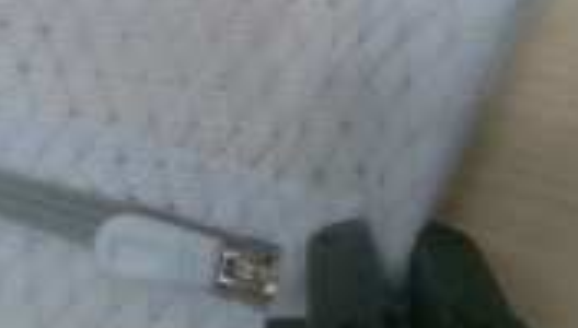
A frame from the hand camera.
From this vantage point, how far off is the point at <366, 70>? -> Depth: 0.094 m.
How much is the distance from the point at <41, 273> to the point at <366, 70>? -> Looks like 0.054 m.
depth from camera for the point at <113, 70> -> It's 0.100 m away.
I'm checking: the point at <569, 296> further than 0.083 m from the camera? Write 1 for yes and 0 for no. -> 1
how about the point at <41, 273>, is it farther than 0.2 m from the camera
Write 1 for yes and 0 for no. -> 0
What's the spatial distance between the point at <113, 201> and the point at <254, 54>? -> Best guess: 0.028 m.
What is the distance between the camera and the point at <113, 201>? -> That's 0.100 m.
